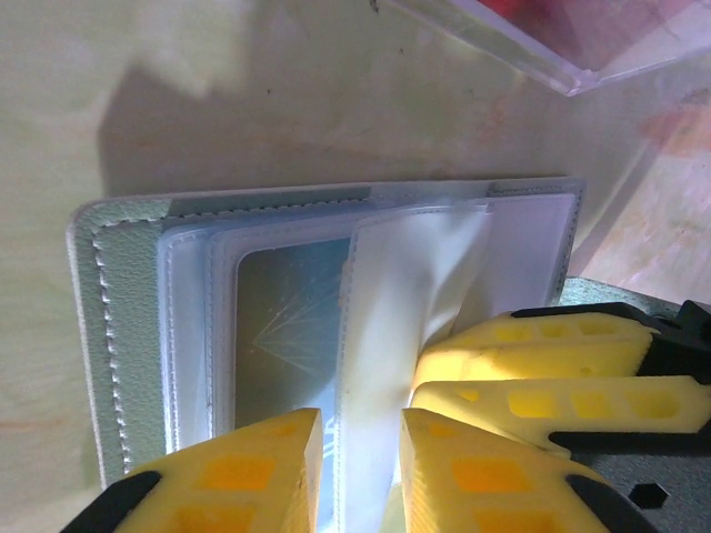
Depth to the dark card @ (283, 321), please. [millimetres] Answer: 88 millimetres
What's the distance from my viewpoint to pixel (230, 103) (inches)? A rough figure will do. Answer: 3 inches
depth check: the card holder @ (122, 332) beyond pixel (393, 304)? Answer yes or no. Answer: No
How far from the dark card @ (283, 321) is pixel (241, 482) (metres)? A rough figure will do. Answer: 0.03 metres
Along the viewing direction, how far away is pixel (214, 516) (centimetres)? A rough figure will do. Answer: 6 centimetres
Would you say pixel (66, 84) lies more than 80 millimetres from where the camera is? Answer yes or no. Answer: No
